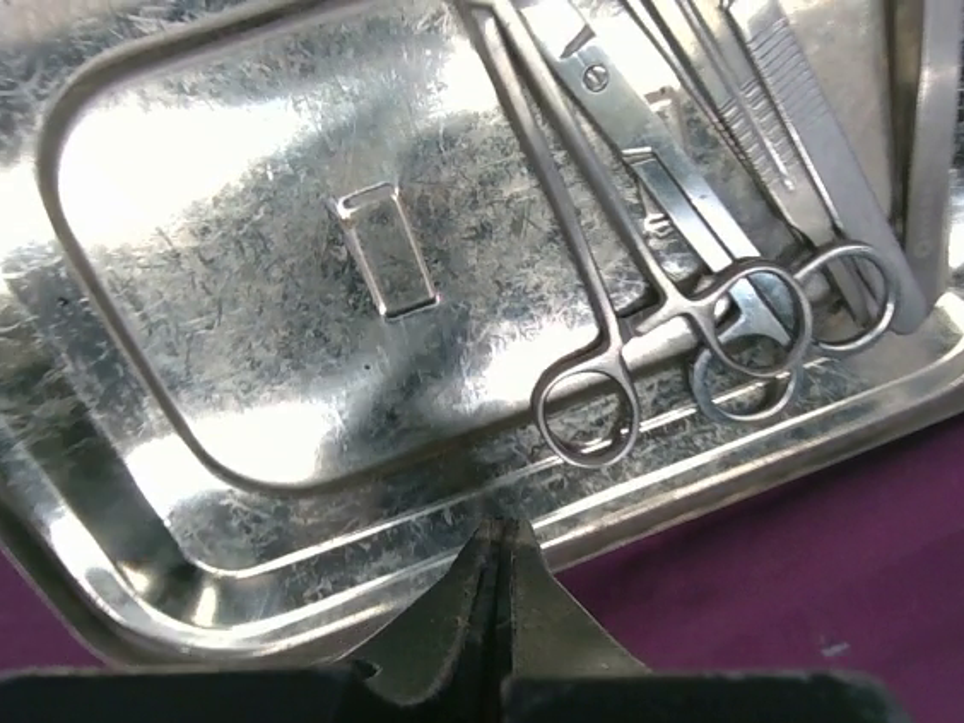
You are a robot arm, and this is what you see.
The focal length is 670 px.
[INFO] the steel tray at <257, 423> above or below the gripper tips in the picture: above
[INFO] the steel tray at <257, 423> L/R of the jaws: left
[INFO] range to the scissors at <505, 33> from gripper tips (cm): 9.9
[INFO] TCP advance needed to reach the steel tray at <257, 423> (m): 0.014
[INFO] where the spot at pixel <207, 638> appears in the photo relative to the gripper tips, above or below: below
